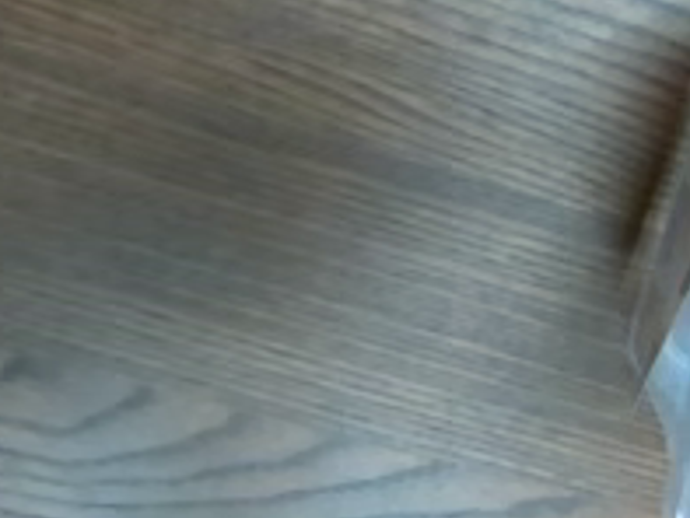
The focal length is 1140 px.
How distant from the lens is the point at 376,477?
1.220 feet

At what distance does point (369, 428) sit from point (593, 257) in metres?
0.088

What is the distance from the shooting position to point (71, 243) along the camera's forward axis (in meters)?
0.349

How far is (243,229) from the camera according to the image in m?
0.348

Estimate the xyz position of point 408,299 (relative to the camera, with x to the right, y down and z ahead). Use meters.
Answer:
(0.020, 0.012, 0.354)

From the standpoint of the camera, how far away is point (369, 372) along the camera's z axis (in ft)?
1.185

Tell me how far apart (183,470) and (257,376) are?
39 mm

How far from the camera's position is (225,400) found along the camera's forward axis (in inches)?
14.33

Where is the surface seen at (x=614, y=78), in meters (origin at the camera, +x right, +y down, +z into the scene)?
(0.081, -0.054, 0.333)

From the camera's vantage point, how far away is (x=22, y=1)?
0.328 m

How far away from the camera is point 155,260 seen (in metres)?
0.351

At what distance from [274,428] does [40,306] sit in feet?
0.264

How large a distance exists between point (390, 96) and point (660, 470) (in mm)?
151

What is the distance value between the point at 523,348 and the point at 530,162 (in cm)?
5.9

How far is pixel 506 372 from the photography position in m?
0.361

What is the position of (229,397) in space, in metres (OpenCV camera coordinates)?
(-0.034, 0.041, 0.364)

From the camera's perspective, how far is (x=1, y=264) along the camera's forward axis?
1.152 feet
